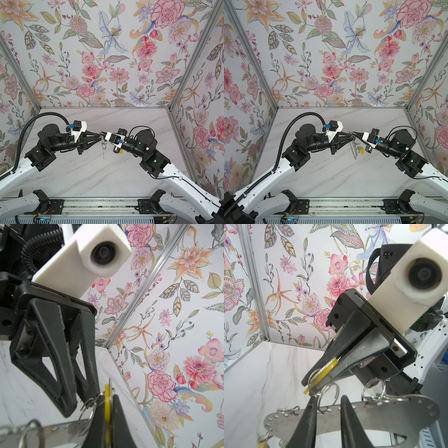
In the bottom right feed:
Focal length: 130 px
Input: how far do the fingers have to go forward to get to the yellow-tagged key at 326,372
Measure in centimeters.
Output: 1.1 centimeters
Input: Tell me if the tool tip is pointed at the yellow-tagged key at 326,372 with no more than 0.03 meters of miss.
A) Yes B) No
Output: A
